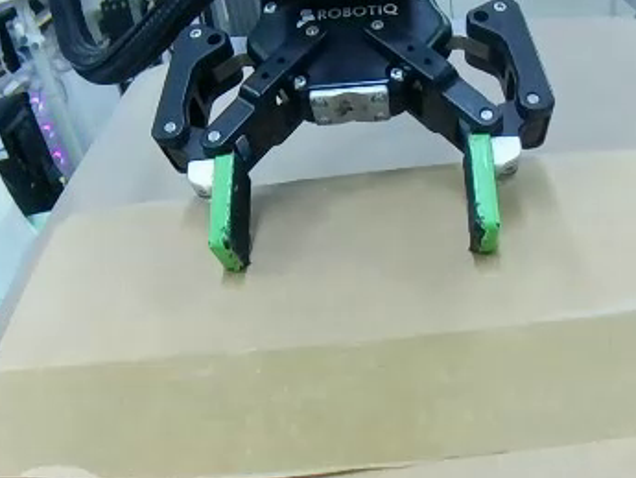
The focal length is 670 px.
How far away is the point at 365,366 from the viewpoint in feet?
0.656

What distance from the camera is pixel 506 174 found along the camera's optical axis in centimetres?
23.9

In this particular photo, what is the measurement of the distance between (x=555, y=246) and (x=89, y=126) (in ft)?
6.938

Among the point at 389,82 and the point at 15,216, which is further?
the point at 15,216

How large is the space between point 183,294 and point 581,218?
0.492 ft

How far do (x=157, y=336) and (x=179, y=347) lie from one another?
0.036ft

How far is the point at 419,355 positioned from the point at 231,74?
0.154 m

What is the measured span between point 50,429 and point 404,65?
181 mm

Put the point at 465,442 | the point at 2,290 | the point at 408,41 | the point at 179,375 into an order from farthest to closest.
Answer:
the point at 2,290 → the point at 408,41 → the point at 179,375 → the point at 465,442

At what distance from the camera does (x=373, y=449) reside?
161 millimetres

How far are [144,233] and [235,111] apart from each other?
0.212 feet

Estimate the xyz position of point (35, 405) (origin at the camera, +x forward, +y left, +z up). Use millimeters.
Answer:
(208, 96, -53)

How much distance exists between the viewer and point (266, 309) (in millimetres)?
226

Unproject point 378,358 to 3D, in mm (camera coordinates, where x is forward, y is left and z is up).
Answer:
(202, -19, -36)

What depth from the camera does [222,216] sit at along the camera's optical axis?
0.235m

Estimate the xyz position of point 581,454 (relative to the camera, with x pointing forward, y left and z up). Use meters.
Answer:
(0.155, -0.067, -0.054)

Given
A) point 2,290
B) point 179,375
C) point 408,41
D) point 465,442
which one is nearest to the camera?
point 465,442

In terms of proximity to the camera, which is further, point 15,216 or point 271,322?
point 15,216

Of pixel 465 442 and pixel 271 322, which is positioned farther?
pixel 271 322

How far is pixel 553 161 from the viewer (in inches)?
10.56

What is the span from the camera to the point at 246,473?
159 mm

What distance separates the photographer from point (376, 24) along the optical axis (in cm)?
25.9

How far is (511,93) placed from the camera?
250 mm
